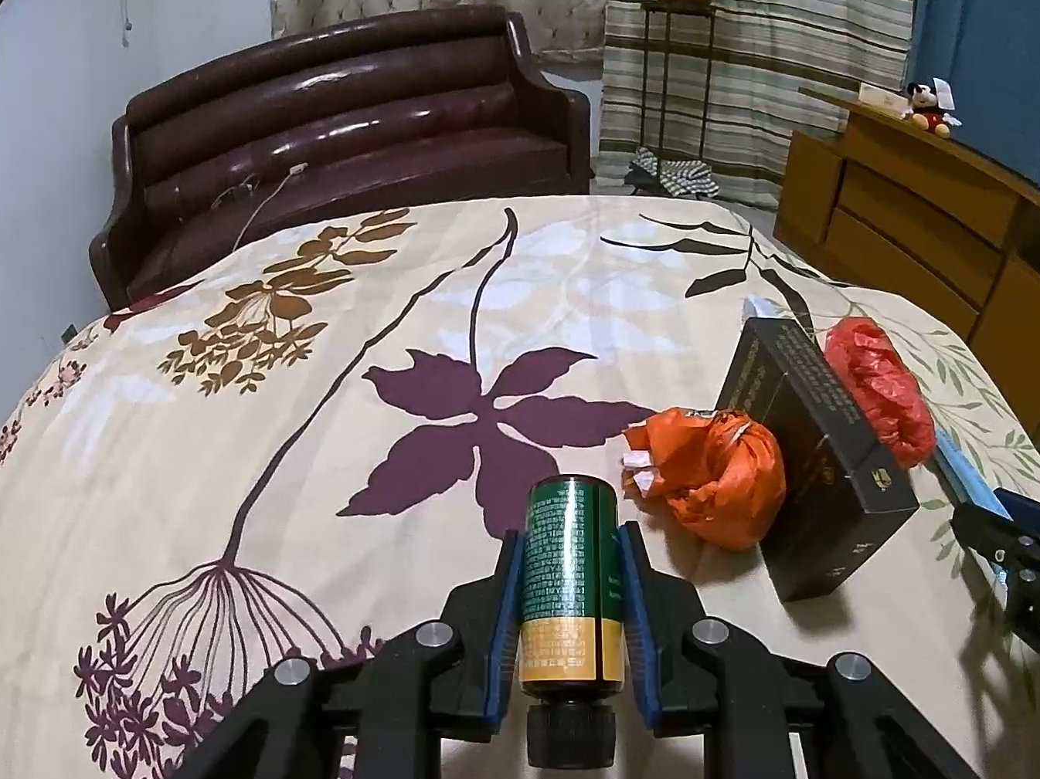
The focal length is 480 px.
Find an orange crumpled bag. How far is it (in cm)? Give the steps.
Position in the image: (711, 479)
Opposite edges: (672, 517), (742, 413)
Size in pixels = sqrt((742 - 672)**2 + (517 - 413)**2) = 125 px
True size ~ 4.0 cm
Depth = focal length * true size / size in pixels = 480 * 4.0 / 125 = 15.4 cm
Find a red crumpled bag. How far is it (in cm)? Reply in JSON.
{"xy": [877, 379], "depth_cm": 16.4}
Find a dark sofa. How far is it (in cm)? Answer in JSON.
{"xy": [348, 132], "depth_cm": 144.8}
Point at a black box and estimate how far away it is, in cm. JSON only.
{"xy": [811, 448], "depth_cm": 12.7}
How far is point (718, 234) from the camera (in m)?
0.375
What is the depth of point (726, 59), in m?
1.534
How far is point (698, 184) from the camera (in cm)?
173.1
